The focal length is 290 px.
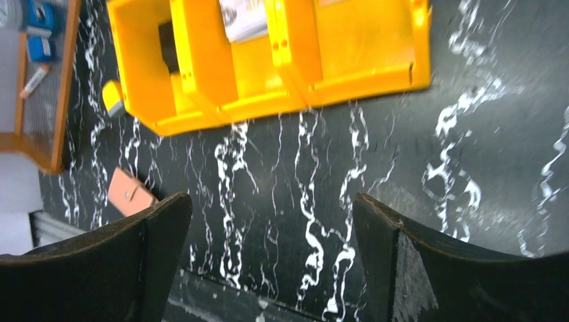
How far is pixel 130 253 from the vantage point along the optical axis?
0.295 ft

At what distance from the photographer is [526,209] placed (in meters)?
0.260

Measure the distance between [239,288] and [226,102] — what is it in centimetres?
27.7

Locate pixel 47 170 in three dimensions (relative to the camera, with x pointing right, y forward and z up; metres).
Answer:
(-0.500, 0.605, -0.014)

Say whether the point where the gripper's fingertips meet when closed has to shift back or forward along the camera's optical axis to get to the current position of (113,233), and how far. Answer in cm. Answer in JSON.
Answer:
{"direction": "back", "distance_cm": 6.1}

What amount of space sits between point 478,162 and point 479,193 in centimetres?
3.1

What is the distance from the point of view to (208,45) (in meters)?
0.343

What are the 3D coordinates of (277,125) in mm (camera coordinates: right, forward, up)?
(-10, 369, 48)

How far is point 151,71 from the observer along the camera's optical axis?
41.3 cm

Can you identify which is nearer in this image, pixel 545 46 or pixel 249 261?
pixel 545 46

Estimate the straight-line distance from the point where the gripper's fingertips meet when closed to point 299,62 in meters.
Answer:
0.174

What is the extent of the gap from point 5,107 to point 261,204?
2.063ft

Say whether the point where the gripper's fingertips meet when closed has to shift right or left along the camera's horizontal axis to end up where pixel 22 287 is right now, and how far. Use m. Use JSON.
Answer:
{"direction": "left", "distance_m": 0.040}

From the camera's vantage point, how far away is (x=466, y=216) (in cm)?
28.4

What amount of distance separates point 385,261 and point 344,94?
0.217 m

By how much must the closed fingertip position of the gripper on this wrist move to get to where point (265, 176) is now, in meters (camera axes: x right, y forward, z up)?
(-0.018, 0.239, 0.001)

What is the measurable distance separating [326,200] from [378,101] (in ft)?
0.419

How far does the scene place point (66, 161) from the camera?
2.065 feet

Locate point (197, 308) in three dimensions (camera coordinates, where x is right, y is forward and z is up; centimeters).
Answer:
(-14.9, 49.4, -24.8)

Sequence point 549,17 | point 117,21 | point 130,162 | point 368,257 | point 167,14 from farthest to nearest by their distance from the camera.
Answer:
point 130,162 → point 167,14 → point 117,21 → point 549,17 → point 368,257

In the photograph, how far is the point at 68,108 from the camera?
1.948 feet

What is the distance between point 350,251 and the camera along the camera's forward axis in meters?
0.346

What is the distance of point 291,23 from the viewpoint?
0.887 feet

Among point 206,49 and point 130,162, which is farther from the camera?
point 130,162

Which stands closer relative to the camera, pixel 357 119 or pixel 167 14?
pixel 357 119

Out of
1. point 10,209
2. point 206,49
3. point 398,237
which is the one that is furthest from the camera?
point 10,209

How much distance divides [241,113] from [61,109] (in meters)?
0.444
